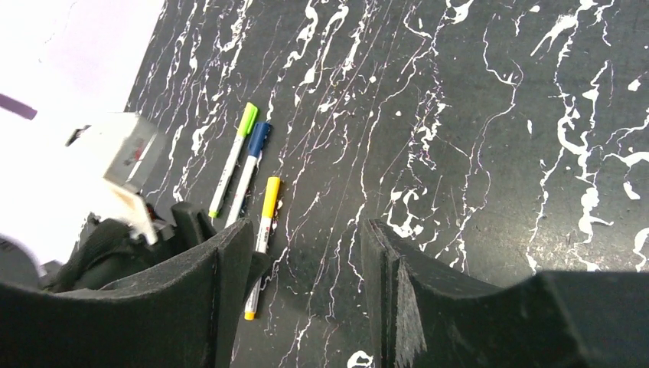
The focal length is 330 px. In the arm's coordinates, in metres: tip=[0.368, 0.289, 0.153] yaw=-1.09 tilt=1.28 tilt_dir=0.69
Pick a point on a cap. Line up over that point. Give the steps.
Cap: pixel (251, 110)
Going straight down, the gripper lands at: (410, 257)
Gap right in the image ≈ -0.168 m
Gap up in the image ≈ 0.181 m
Image right, in the arm's axes = (cos(yaw), sin(yaw)) = (cos(-1.09), sin(-1.09)) = (0.462, -0.887)
Image up, in the arm's axes = (-sin(yaw), cos(yaw)) = (0.887, 0.462)
Move = gap right × image right + gap up × image up = -0.168 × (0.462, -0.887) + 0.181 × (0.887, 0.462) = (0.083, 0.233) m
Goal = tip + move = (0.368, 0.289) + (0.083, 0.233) = (0.451, 0.522) m
Distance to move = √(0.083² + 0.233²) = 0.247 m
Lined up before moving (within 0.02 m)? 0.247 ≥ 0.02, so no
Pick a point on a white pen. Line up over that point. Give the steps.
White pen: pixel (262, 126)
Going straight down, the gripper lands at: (410, 257)
Gap right in the image ≈ -0.149 m
Gap up in the image ≈ 0.154 m
Image right, in the arm's axes = (cos(yaw), sin(yaw)) = (cos(-1.09), sin(-1.09)) = (0.462, -0.887)
Image up, in the arm's axes = (-sin(yaw), cos(yaw)) = (0.887, 0.462)
Move = gap right × image right + gap up × image up = -0.149 × (0.462, -0.887) + 0.154 × (0.887, 0.462) = (0.068, 0.203) m
Goal = tip + move = (0.368, 0.289) + (0.068, 0.203) = (0.436, 0.492) m
Distance to move = √(0.068² + 0.203²) = 0.214 m
Lined up before moving (within 0.02 m)? 0.214 ≥ 0.02, so no
